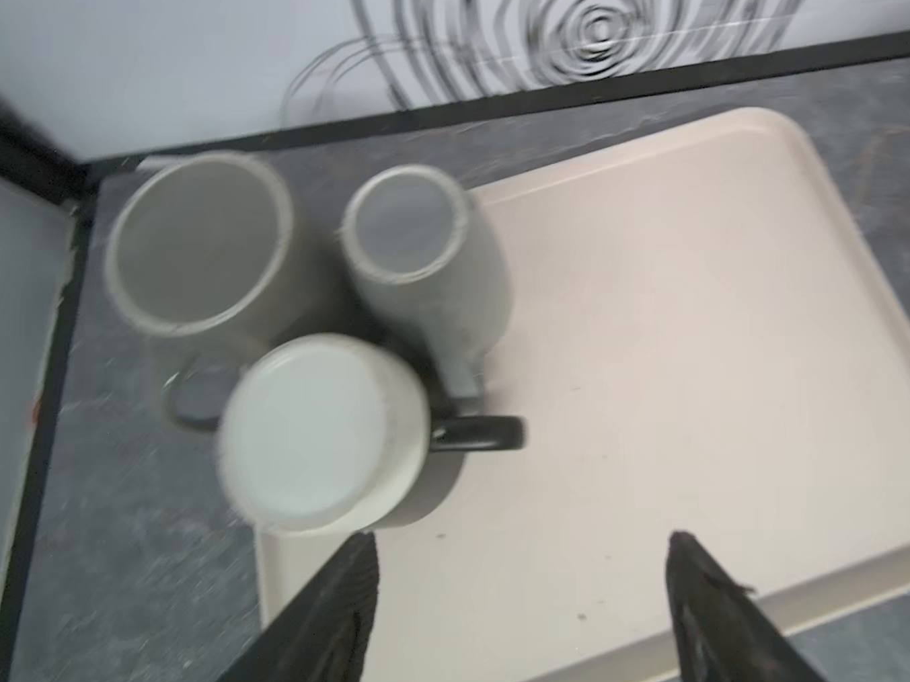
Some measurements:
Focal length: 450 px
Query: Is the upside-down black mug located at (329,429) farther left than the robot hand?
a) Yes
b) No
Result: a
Query: As the camera sees it, how much left or right, up or down, and forward or back does the tray located at (719,338) need to travel to get to the upside-down black mug located at (329,429)?
a) right by 19.1cm; down by 2.2cm; back by 10.4cm
b) left by 19.1cm; down by 2.2cm; back by 10.4cm
c) left by 19.1cm; up by 2.2cm; back by 10.4cm
d) right by 19.1cm; up by 2.2cm; back by 10.4cm
Result: b
